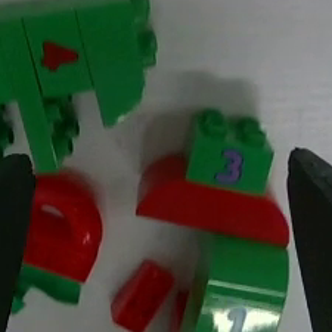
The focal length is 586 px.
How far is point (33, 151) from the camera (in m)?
0.227
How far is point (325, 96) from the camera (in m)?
0.253
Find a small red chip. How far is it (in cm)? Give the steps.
Pixel: (143, 297)
Endpoints: (120, 326), (162, 265)
Size in pixels = sqrt((162 - 120)^2 + (326 - 265)^2) = 74 px
Real size ≈ 3.6 cm
Depth = focal length * real size / size in pixels = 586 * 3.6 / 74 = 28.5 cm
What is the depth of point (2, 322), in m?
0.123
